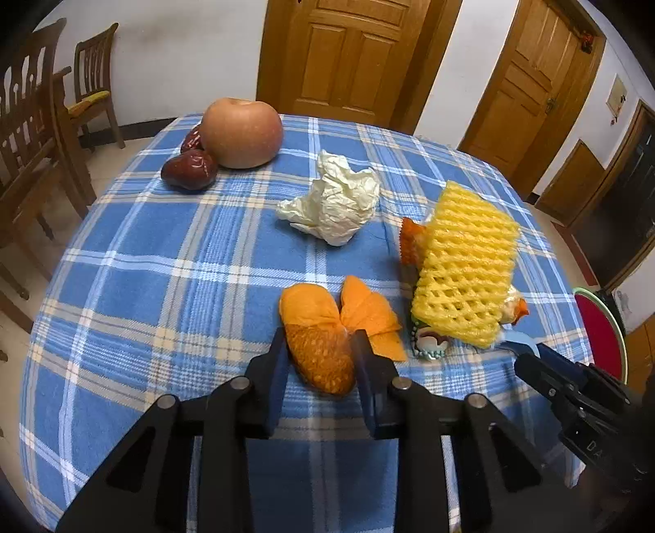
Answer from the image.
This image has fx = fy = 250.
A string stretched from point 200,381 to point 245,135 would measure seventeen centimetres.
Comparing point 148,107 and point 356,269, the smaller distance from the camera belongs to point 356,269.
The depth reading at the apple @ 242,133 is seventeen centimetres.
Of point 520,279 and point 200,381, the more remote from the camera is point 520,279.
